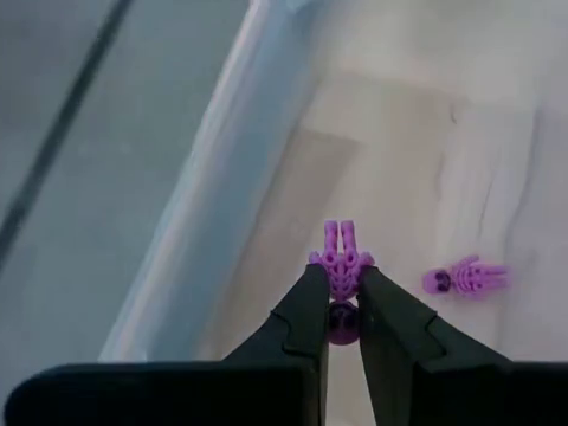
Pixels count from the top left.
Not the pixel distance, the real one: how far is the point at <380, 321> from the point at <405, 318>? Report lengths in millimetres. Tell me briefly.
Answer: Straight-line distance, the point at <380, 321> to the point at <405, 318>: 7mm.
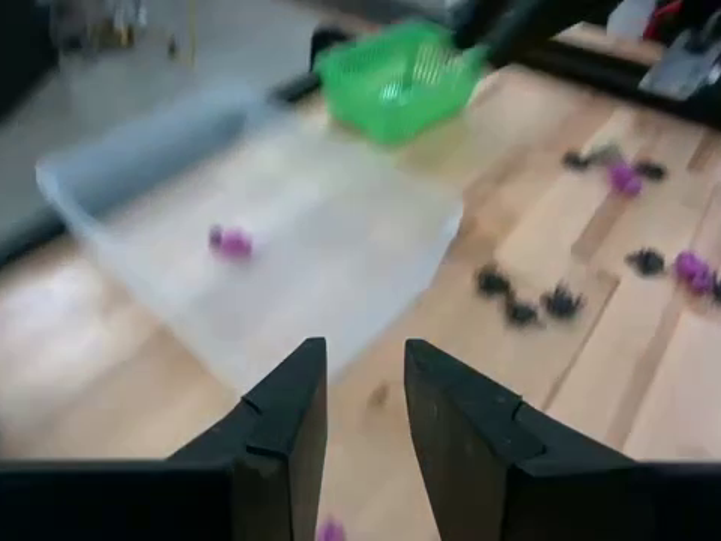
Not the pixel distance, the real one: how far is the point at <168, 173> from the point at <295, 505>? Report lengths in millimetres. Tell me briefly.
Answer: Straight-line distance, the point at <168, 173> to the point at <295, 505>: 415mm.
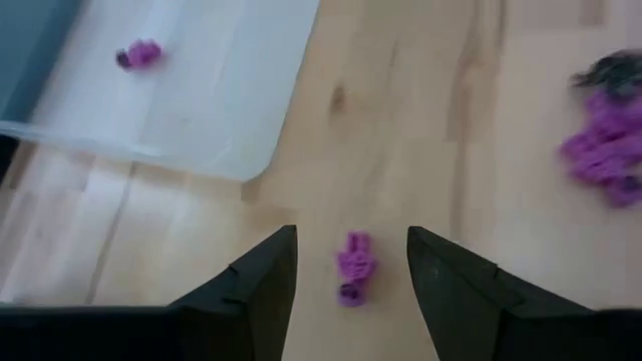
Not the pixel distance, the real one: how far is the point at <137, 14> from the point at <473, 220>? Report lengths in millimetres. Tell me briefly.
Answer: Straight-line distance, the point at <137, 14> to the point at <473, 220>: 300mm.
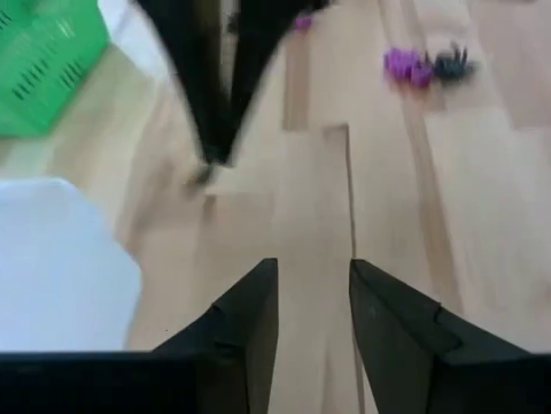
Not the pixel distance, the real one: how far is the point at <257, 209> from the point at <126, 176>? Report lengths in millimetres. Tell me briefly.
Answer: Straight-line distance, the point at <257, 209> to the point at <126, 176>: 100mm.
